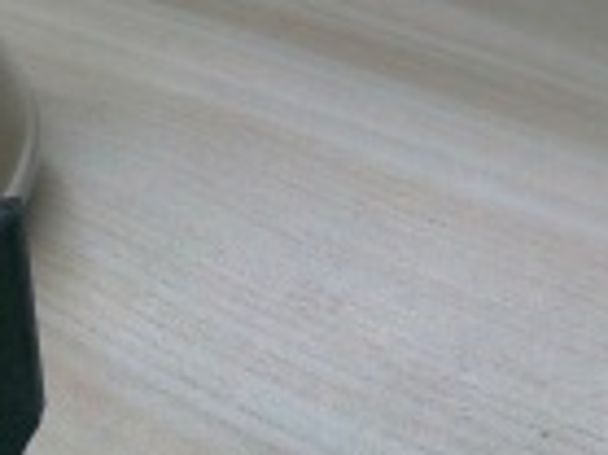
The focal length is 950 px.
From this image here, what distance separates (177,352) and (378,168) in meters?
0.061

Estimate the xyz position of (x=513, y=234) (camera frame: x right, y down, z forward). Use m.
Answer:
(0.044, 0.001, 0.197)

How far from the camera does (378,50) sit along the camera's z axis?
240 millimetres

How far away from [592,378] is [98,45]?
0.153 m

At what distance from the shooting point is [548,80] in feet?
0.740

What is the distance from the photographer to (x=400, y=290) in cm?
19.0

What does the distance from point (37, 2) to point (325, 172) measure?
0.353 feet

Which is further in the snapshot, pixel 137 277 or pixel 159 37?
pixel 159 37

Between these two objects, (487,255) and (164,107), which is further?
(164,107)

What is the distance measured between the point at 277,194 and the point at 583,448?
3.35 inches

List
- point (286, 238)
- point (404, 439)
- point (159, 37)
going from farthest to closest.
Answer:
point (159, 37) > point (286, 238) > point (404, 439)

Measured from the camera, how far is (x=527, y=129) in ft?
0.709

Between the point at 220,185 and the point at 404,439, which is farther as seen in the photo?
the point at 220,185

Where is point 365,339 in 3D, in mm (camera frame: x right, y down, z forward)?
(12, 21, 184)

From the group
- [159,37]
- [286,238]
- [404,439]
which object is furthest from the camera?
[159,37]

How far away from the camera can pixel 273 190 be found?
0.212 metres

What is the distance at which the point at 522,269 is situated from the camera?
0.625 ft

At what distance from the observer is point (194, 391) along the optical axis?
0.594 feet

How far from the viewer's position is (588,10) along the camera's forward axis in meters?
0.242

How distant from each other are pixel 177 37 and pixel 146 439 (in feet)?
0.380

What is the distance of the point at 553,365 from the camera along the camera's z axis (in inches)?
6.90

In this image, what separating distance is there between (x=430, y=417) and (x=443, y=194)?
54 millimetres

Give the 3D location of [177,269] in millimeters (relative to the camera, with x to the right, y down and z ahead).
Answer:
(-26, 8, 201)
